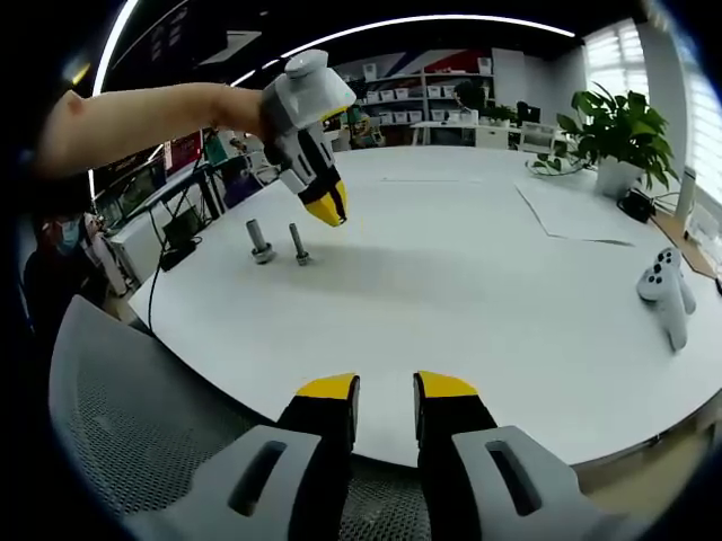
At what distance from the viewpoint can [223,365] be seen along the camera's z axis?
0.20 m

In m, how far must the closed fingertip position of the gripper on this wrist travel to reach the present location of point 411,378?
0.06

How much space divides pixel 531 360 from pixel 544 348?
0.78 inches

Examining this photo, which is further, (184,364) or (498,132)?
(498,132)

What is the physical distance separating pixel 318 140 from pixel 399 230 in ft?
0.60

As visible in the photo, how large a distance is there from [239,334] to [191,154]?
0.73m

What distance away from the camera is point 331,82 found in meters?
0.17

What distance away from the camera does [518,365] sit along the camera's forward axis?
16.2cm

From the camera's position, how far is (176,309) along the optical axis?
0.29 meters

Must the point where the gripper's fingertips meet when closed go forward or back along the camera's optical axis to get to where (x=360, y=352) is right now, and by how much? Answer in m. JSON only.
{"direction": "forward", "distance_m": 0.075}

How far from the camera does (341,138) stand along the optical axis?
3.62 meters

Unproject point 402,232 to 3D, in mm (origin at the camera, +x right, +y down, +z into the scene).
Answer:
(43, -58, 363)

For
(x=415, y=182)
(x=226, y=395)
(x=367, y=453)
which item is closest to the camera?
(x=367, y=453)

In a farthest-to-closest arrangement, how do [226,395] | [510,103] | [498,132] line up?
1. [510,103]
2. [498,132]
3. [226,395]

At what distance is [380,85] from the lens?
4.20 metres

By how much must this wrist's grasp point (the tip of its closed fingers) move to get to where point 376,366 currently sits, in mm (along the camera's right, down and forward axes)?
(-10, 26, 61)

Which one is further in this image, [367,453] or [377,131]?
[377,131]

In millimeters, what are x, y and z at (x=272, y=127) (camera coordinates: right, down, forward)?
(-104, -145, 195)

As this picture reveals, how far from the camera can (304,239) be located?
1.294ft

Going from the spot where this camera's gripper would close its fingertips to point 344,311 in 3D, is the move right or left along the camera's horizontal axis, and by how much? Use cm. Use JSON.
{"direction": "left", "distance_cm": 4.2}

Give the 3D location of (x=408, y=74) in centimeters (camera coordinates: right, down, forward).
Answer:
(75.1, -427.1, 386.2)

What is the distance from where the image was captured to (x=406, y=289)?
0.856 ft

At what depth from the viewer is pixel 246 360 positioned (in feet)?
0.68

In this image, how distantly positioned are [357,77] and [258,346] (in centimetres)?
613.3

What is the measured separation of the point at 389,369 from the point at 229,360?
0.552 feet

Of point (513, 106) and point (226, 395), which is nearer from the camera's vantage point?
point (226, 395)

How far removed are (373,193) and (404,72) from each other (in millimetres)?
5394
